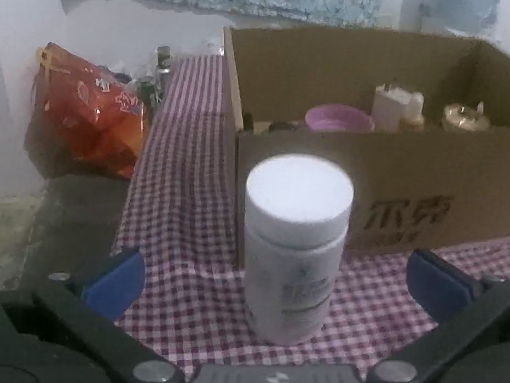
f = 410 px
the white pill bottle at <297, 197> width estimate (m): 0.05
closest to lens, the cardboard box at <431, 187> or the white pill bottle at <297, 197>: white pill bottle
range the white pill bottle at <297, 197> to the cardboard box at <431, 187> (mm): 127
